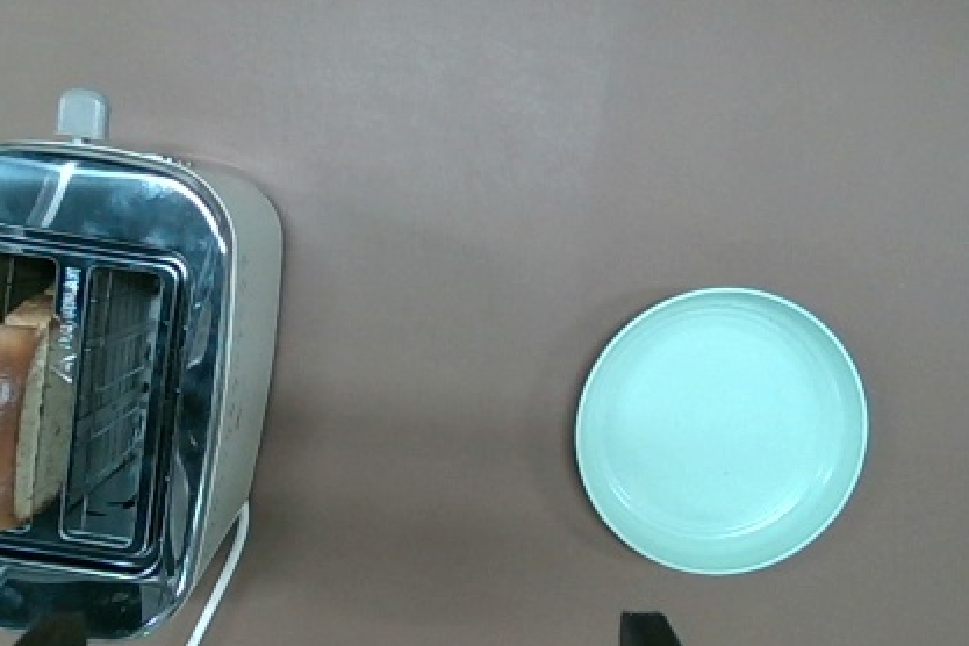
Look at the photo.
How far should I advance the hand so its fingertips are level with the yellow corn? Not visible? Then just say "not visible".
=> not visible
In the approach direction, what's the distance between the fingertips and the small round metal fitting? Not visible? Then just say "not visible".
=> not visible
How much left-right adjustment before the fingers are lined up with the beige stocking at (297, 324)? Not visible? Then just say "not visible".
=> not visible
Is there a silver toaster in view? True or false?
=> True.
